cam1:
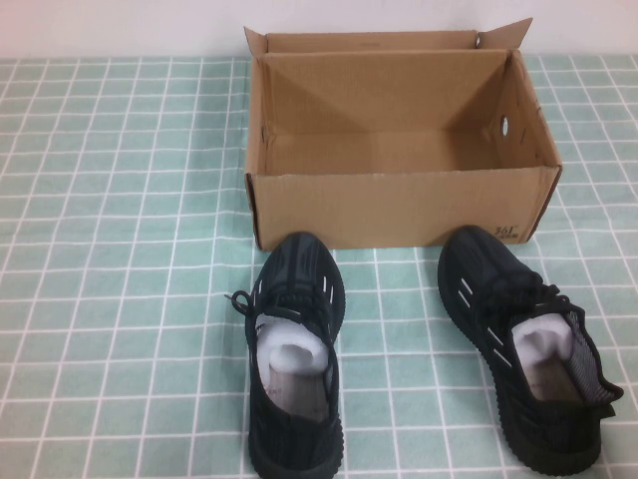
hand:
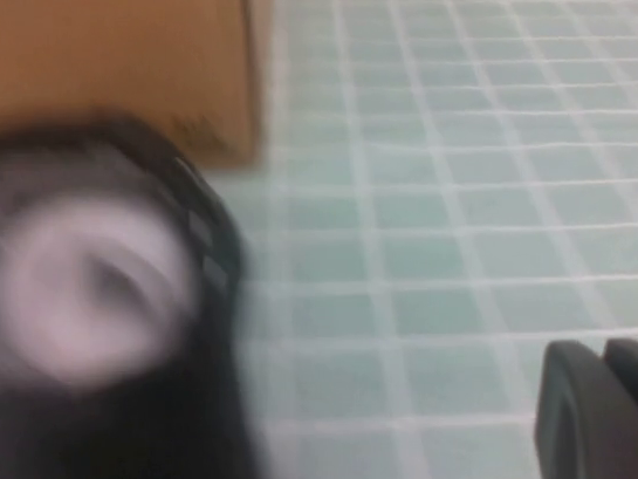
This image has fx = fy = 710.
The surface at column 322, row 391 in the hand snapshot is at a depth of 29 centimeters.
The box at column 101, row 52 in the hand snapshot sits 37 centimeters from the camera.
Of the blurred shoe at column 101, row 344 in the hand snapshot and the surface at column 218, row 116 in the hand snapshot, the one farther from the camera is the surface at column 218, row 116 in the hand snapshot.
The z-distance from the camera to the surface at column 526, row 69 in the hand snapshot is 50 centimeters.
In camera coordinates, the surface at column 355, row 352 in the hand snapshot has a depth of 31 centimeters.
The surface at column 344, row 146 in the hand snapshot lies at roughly 43 centimeters from the camera.
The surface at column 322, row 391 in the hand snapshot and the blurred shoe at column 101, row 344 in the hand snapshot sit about 9 centimeters from each other.
